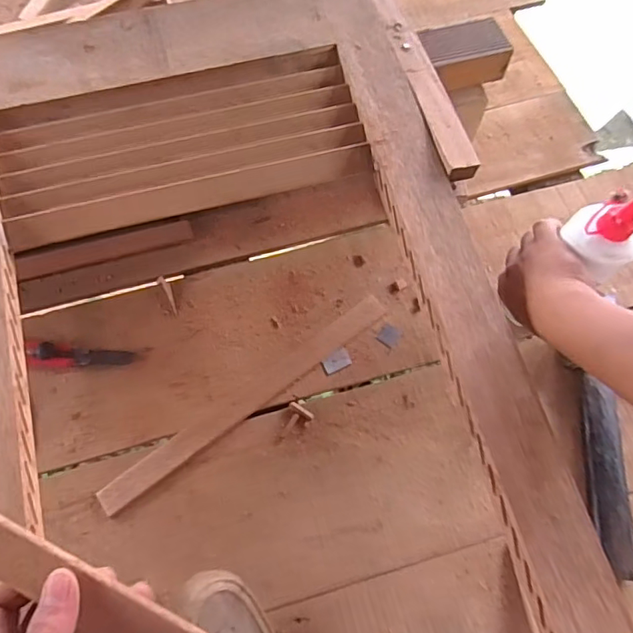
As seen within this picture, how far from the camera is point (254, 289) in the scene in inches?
26.12

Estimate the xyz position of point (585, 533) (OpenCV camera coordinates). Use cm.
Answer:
(21.4, 17.3, 45.4)

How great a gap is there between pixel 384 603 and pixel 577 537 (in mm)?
209

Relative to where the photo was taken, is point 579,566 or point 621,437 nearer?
point 579,566

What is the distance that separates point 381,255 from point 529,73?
0.407m

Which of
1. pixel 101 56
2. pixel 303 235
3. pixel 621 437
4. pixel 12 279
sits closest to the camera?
pixel 12 279

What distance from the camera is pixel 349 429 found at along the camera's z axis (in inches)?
24.26

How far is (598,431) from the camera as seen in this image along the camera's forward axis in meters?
0.617

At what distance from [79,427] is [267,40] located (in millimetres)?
486

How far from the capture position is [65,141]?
0.513 meters

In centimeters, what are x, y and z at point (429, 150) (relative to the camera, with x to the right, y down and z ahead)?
(11.4, -17.0, 54.4)

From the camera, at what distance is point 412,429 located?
0.623 meters

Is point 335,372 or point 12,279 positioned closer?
point 12,279

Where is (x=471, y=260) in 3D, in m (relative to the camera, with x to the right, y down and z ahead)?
(0.146, -0.055, 0.516)

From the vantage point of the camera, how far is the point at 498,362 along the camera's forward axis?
0.489 meters

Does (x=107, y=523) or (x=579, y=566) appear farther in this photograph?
(x=107, y=523)

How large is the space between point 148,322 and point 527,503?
17.59 inches

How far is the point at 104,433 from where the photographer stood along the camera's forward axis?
0.591 meters

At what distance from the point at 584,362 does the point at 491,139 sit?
0.443 metres

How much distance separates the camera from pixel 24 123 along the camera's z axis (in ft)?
1.677

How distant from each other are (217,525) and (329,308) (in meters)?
0.283

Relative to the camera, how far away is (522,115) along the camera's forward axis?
2.635 ft

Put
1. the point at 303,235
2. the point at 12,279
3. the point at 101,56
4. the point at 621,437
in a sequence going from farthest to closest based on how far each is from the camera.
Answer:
the point at 303,235
the point at 621,437
the point at 101,56
the point at 12,279
